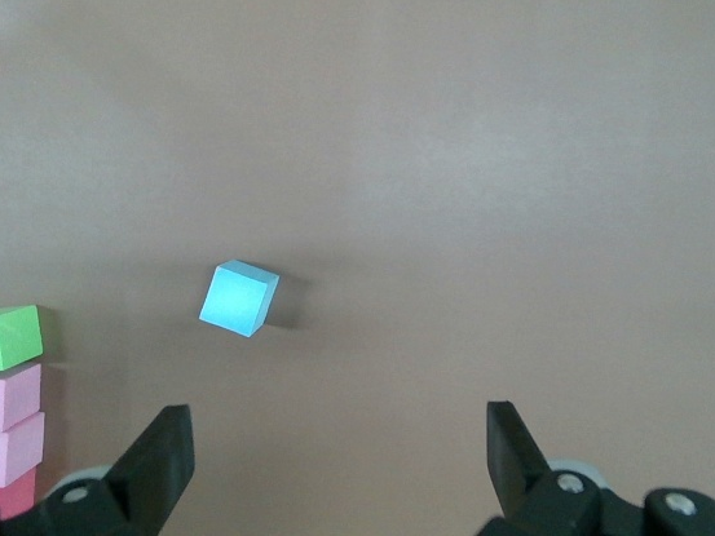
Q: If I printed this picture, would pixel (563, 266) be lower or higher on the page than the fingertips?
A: Pixel (563, 266) is higher in the picture.
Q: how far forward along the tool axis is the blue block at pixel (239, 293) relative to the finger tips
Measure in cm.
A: Roughly 36.2 centimeters ahead of the tips.
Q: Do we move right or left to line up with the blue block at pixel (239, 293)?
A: Looks like left.
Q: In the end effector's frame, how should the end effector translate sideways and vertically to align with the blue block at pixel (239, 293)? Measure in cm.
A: It's 12.8 centimeters to the left and 5.2 centimeters down.
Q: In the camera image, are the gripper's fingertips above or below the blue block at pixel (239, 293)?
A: The gripper's fingertips appear below the blue block at pixel (239, 293) in the camera image.
